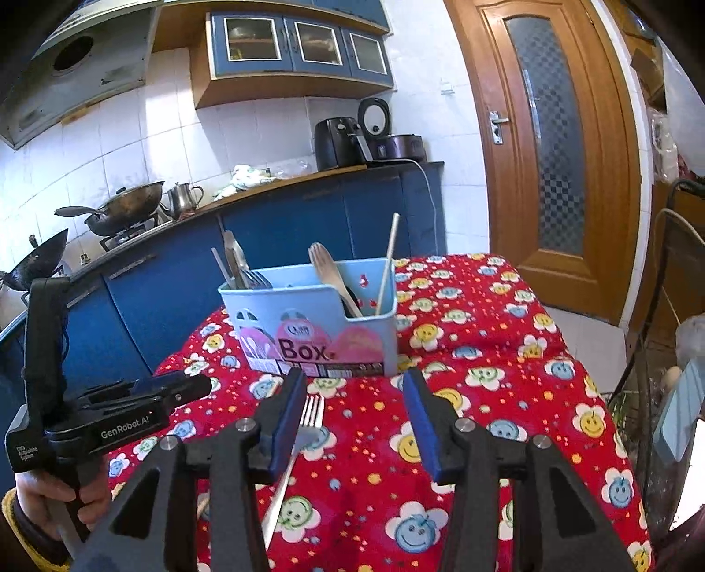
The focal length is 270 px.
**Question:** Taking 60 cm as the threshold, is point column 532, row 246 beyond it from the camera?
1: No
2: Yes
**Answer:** 2

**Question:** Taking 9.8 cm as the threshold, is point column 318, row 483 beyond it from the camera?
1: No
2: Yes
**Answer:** 2

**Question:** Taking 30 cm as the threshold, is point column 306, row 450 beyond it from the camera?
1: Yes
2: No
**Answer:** 2

